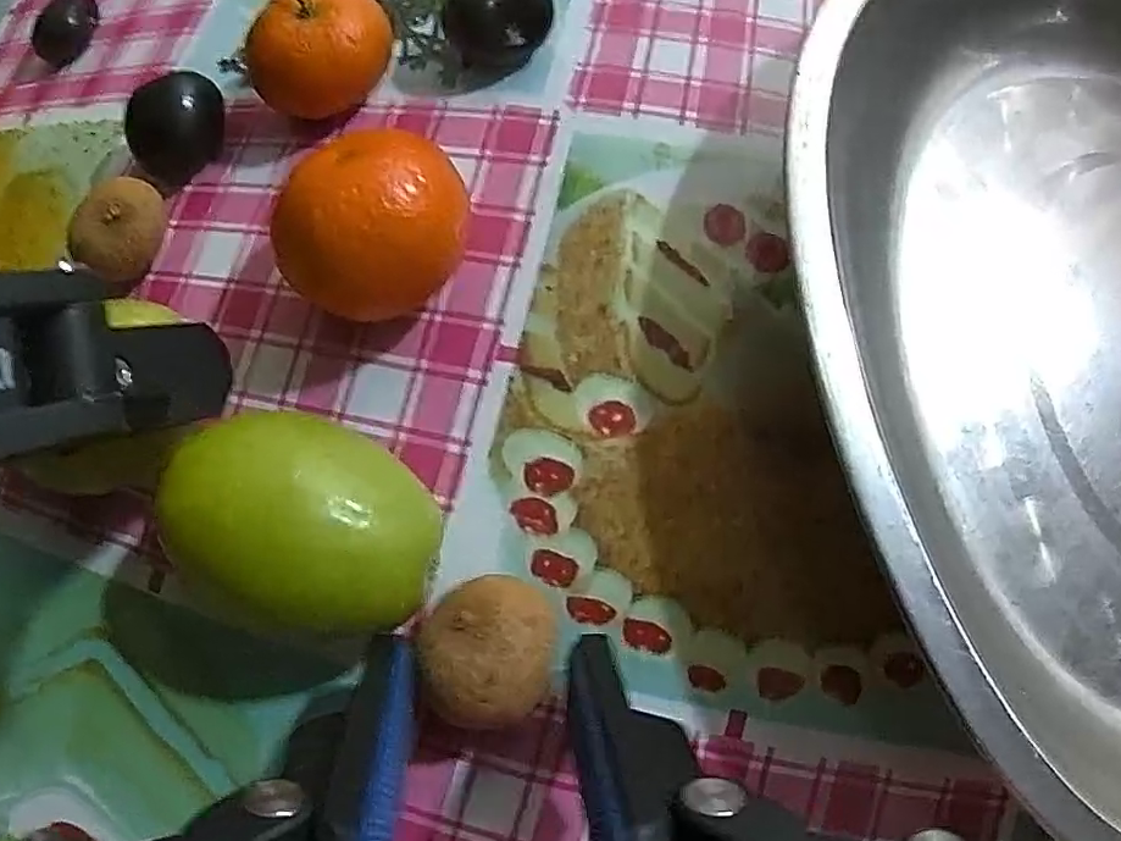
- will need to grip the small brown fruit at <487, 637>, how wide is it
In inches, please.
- 0.9 in
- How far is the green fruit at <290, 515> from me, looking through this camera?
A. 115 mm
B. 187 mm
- A
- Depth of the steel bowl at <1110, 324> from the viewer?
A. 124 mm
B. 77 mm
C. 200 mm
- A
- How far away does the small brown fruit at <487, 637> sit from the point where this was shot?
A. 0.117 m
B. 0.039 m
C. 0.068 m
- A
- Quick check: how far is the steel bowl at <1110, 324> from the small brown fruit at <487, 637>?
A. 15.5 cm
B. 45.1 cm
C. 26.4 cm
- A
